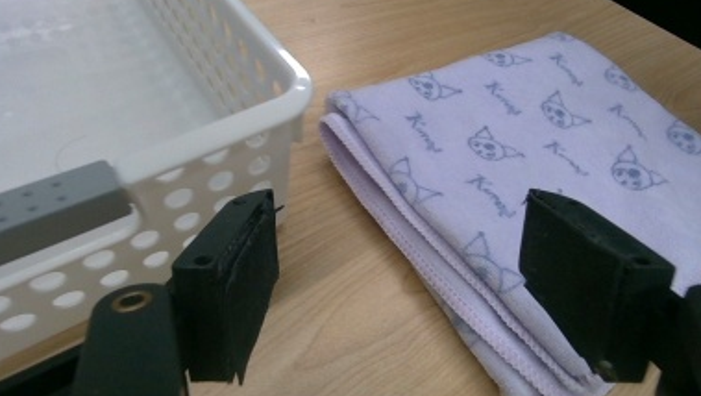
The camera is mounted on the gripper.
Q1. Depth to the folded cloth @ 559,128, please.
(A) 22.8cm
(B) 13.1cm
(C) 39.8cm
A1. A

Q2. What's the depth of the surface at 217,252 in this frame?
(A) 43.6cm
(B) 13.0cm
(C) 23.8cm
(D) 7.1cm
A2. D

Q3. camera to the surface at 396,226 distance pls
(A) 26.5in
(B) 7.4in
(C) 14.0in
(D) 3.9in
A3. B

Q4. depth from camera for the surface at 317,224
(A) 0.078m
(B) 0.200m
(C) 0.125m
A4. B

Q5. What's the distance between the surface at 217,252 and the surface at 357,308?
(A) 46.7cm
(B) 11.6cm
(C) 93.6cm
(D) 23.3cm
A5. B

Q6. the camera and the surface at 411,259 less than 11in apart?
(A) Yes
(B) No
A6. A

